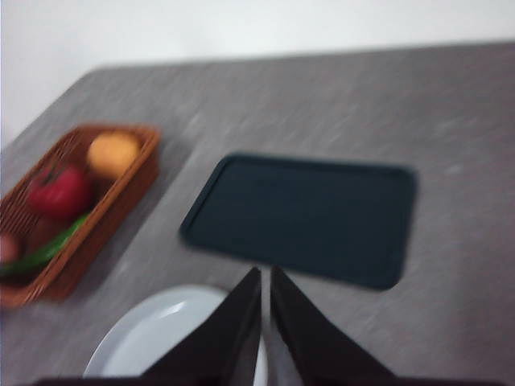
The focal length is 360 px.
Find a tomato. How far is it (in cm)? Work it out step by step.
Position in the image: (59, 190)
Edges: (59, 168), (59, 219)
Apparent span = 219 − 168 = 51 px
True span ≈ 7.1 cm
Distance = focal length × true span / apparent span = 360 × 7.1 / 51 = 50.1 cm
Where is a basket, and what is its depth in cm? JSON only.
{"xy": [56, 281], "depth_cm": 41.8}
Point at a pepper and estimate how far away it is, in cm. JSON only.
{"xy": [33, 261], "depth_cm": 45.4}
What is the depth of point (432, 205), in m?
0.394
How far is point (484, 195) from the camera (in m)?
0.384
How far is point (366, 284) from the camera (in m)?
0.350
